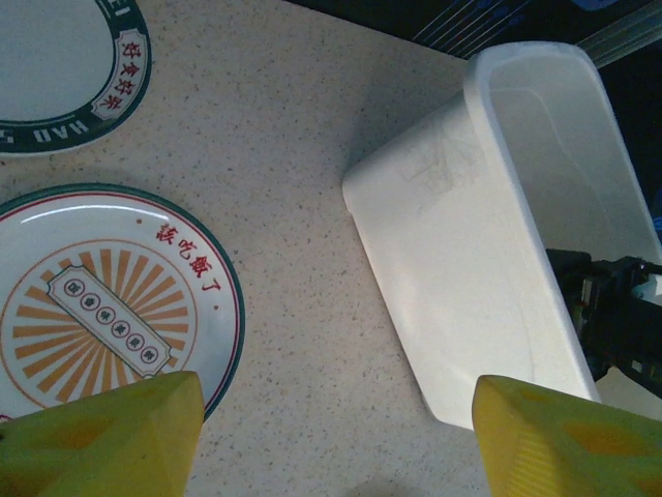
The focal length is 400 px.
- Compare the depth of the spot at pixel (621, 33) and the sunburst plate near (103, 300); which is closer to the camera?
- The sunburst plate near (103, 300).
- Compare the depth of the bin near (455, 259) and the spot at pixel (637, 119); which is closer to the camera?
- The bin near (455, 259).
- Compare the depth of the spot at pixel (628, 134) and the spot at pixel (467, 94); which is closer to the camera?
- The spot at pixel (467, 94).
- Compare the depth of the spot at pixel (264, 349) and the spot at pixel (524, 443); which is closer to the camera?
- The spot at pixel (524, 443).
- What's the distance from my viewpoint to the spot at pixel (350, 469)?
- 13.6 inches.
